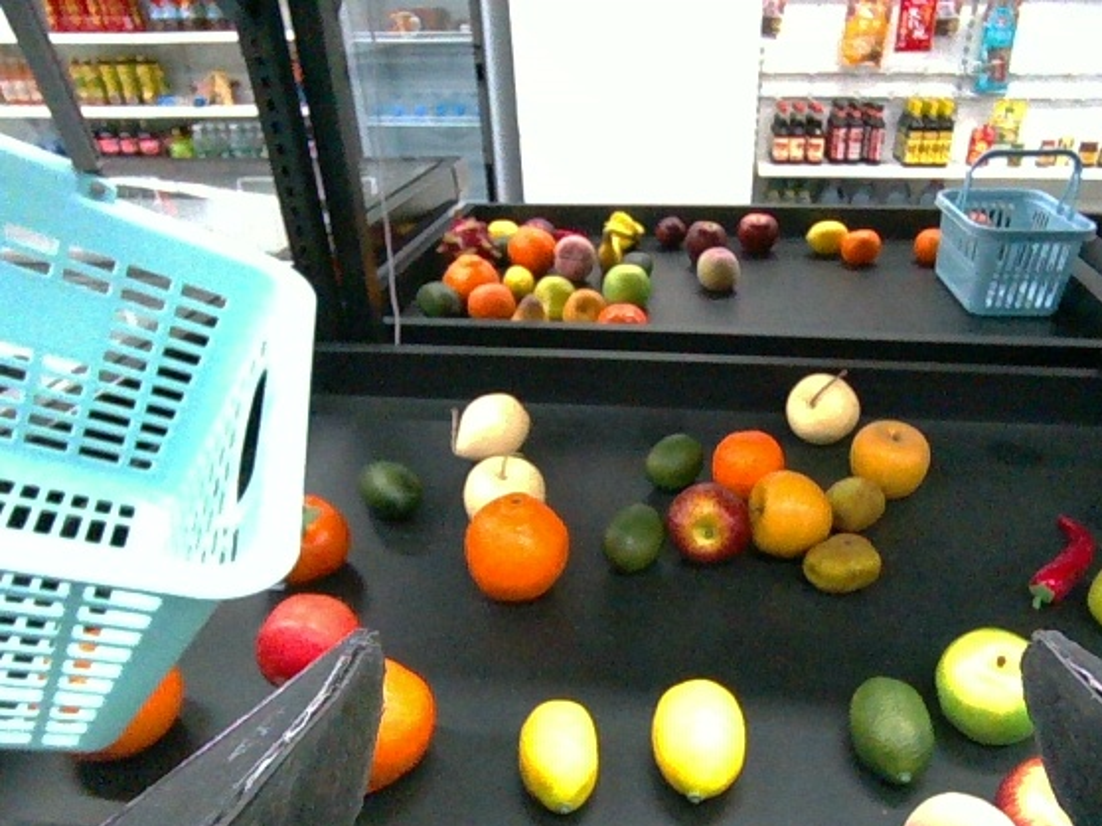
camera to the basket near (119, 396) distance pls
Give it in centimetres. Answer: Approximately 54.4 cm.
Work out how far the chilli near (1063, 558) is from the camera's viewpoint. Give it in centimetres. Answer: Approximately 76.4 cm.
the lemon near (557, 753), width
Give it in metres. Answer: Approximately 0.058 m.
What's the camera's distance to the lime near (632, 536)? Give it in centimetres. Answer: Approximately 77.2 cm.
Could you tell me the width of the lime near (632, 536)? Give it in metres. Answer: Approximately 0.057 m.
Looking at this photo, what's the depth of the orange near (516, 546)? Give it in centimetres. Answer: Approximately 71.0 cm.
